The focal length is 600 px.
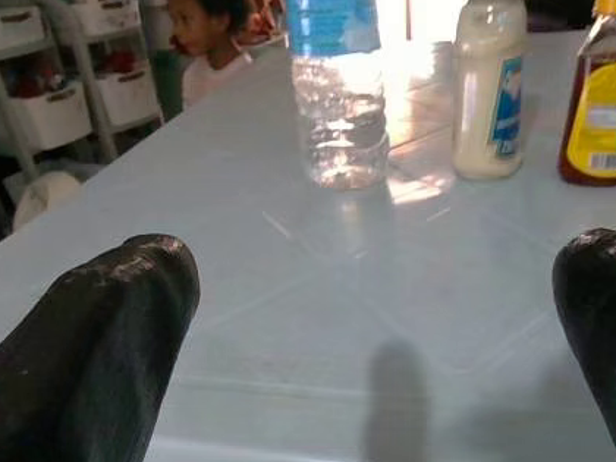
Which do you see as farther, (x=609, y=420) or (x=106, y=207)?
(x=106, y=207)

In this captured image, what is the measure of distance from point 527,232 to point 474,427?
157mm

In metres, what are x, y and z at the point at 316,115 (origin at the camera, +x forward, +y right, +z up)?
(0.404, 0.006, 0.078)

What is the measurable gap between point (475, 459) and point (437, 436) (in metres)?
0.016

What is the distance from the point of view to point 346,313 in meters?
0.290

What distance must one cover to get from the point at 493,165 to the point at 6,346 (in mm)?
371

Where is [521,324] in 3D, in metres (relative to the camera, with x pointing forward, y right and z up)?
(0.265, 0.097, -0.043)

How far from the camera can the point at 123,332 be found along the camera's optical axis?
2.98 inches

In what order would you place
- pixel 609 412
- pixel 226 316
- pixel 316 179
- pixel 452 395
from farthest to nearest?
pixel 316 179, pixel 226 316, pixel 452 395, pixel 609 412

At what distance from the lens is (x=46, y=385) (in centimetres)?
6.2

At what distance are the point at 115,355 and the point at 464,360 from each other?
0.202 m

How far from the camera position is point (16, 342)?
6.8 cm

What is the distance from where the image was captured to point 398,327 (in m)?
0.274

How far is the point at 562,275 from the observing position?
98 mm

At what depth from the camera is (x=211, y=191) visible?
0.453 meters

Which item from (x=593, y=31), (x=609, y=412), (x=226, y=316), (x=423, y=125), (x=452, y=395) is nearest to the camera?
(x=609, y=412)

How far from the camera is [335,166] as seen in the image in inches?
16.33

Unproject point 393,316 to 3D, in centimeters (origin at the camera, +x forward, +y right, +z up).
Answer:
(28.3, 4.1, -4.1)

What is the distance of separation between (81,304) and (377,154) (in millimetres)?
354

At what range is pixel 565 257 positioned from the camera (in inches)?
3.89

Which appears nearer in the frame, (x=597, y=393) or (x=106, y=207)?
(x=597, y=393)

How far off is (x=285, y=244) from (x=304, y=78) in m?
0.116

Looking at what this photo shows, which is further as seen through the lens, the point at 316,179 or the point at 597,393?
the point at 316,179
